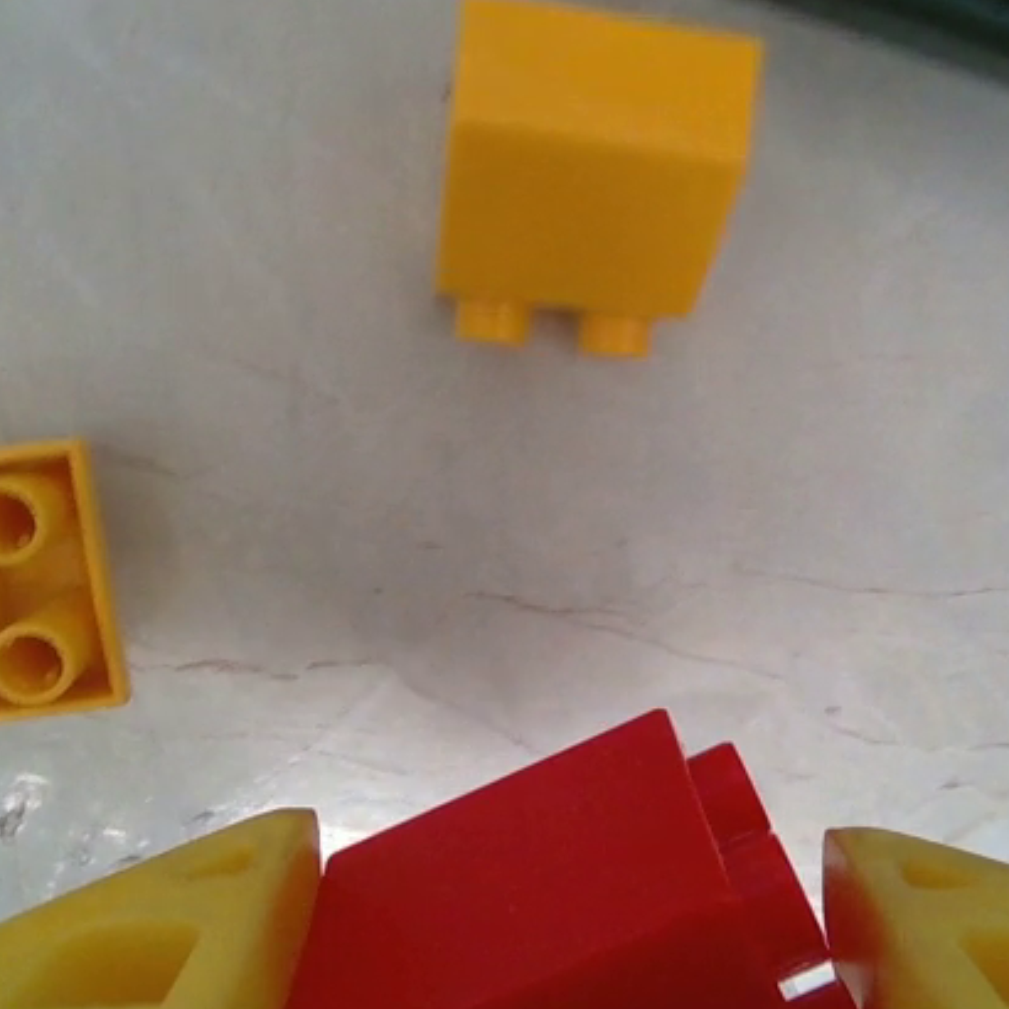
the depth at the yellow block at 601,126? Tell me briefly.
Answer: In camera coordinates, the yellow block at 601,126 has a depth of 98 millimeters.
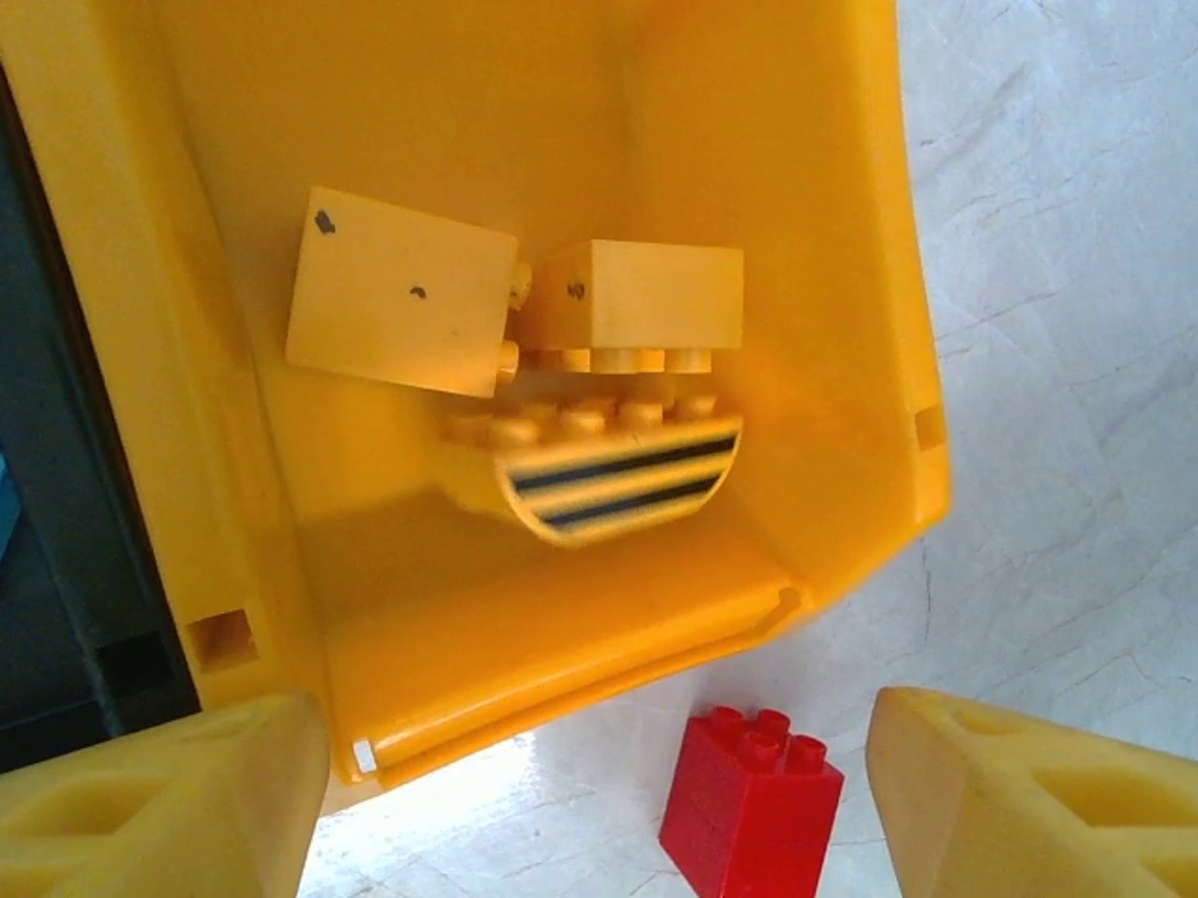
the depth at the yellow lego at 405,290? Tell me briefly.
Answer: In camera coordinates, the yellow lego at 405,290 has a depth of 133 millimeters.
